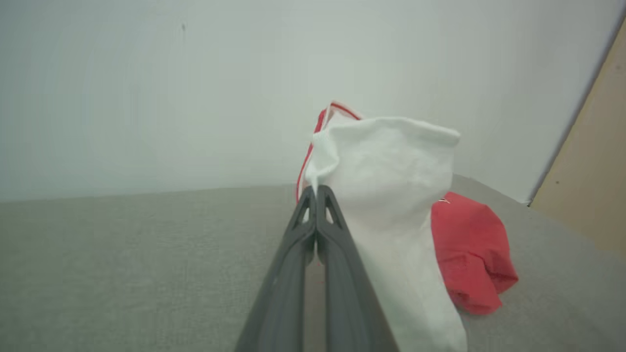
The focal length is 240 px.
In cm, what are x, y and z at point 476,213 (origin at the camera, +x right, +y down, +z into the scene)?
(17.8, 2.9, 25.5)

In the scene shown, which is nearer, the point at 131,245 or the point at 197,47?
the point at 131,245

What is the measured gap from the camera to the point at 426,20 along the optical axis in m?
0.56

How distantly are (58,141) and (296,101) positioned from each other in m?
0.45

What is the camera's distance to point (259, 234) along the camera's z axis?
29.7cm

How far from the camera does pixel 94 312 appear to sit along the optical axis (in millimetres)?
183

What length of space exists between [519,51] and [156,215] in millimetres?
1059

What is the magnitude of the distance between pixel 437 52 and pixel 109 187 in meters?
0.83

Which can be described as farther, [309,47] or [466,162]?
[466,162]

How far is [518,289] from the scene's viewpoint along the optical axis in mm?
274

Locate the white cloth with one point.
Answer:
[391,186]

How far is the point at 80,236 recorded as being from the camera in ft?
0.84

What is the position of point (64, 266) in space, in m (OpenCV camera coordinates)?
(-0.240, 0.076, 0.216)

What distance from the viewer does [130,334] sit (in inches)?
6.83

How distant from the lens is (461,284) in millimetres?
212

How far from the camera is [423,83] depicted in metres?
0.64

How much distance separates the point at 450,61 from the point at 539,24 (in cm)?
37.9

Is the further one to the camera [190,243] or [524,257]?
[524,257]
